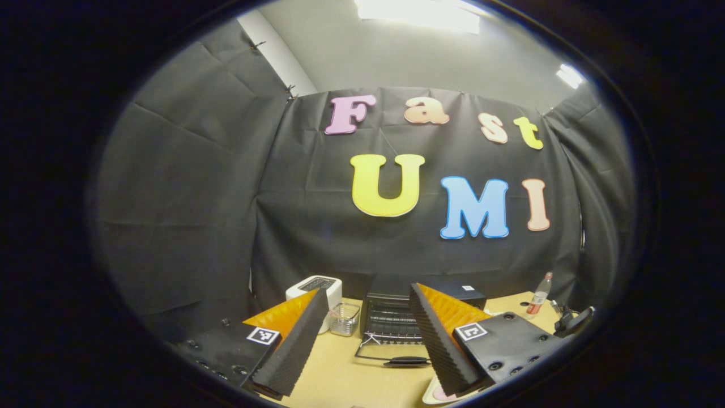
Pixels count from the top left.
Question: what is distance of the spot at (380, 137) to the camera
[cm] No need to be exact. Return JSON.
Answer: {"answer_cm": 89}

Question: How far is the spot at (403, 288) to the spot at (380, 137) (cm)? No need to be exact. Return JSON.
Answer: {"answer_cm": 81}

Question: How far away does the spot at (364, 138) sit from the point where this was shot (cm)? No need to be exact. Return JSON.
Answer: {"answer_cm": 91}

